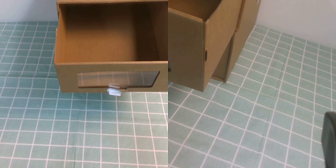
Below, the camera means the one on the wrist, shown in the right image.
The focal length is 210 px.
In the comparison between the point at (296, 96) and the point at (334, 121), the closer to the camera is the point at (334, 121).
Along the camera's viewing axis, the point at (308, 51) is 73 cm out.
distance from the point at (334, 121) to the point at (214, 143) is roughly 33 cm
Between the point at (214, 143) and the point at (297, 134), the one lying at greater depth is the point at (297, 134).
